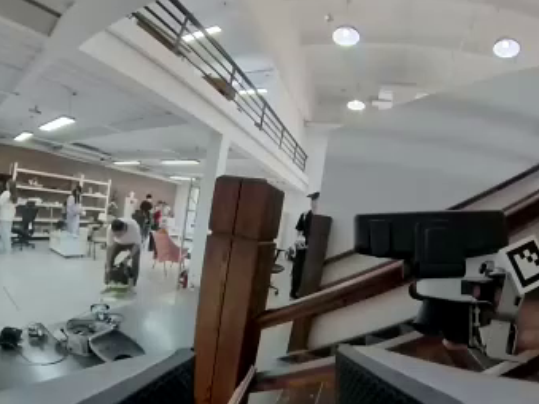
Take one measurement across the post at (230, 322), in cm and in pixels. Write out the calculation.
Actual span ≈ 17.4 cm
Edge pixels: (197, 317), (258, 327)
Span in pixels = √((258 - 197)² + (327 - 317)²) = 62 px
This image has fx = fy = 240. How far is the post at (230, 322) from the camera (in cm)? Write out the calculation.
Distance from the camera = focal length · actual span / span in pixels = 240 · 17.4 / 62 = 67.4 cm
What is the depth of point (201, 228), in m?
3.55
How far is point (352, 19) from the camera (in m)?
3.37
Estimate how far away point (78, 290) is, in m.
2.86
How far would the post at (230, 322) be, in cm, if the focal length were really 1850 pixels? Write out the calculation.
Distance from the camera = focal length · actual span / span in pixels = 1850 · 17.4 / 62 = 519.2 cm
